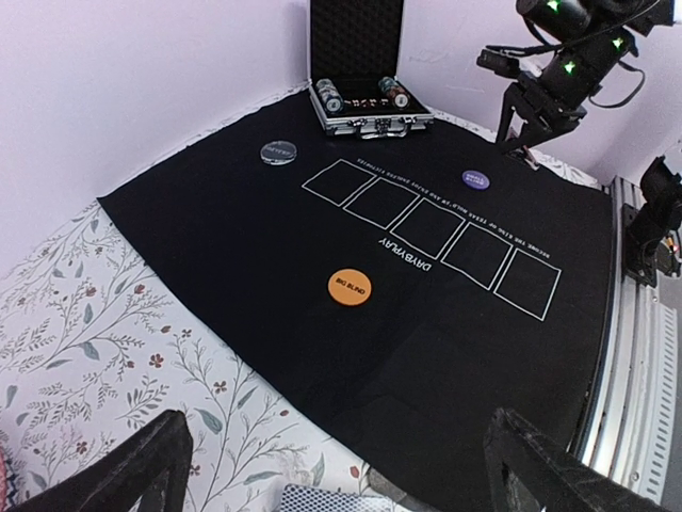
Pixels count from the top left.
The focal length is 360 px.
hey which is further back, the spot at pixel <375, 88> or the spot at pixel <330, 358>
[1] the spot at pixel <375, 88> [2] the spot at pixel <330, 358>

[1] the spot at pixel <375, 88>

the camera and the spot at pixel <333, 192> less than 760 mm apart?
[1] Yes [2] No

[1] Yes

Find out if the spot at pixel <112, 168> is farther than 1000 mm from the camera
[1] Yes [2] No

[2] No

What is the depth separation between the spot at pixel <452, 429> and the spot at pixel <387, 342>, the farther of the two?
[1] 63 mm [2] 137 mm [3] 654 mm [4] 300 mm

[1] 63 mm

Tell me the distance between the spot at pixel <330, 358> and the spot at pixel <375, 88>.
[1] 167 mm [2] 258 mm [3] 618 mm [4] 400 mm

[3] 618 mm

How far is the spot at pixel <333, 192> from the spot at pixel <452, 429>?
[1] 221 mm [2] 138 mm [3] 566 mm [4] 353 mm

[4] 353 mm

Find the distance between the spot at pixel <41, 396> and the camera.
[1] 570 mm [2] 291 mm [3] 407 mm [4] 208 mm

[2] 291 mm

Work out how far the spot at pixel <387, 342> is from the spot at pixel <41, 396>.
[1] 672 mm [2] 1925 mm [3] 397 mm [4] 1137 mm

[3] 397 mm

